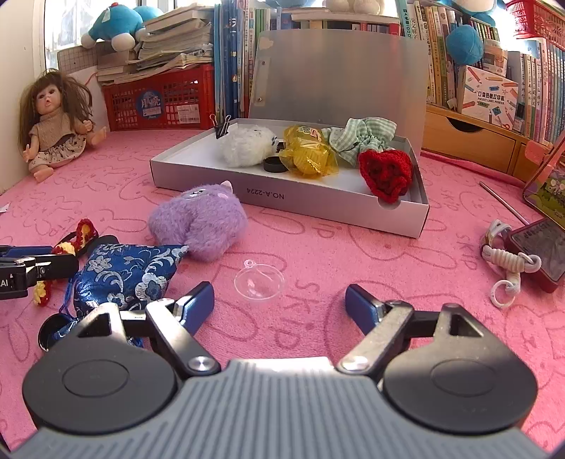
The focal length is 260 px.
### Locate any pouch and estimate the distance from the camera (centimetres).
(124, 274), 13 centimeters

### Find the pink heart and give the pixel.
I can't see the pink heart here.

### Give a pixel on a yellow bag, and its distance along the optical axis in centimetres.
(309, 152), 29 centimeters

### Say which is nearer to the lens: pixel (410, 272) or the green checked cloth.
Closer: pixel (410, 272)

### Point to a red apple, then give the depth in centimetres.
I'd need a view that shows the red apple, and this one doesn't.

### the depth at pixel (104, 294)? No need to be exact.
Its depth is about 12 centimeters.

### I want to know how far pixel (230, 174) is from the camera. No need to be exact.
24 centimeters, roughly.

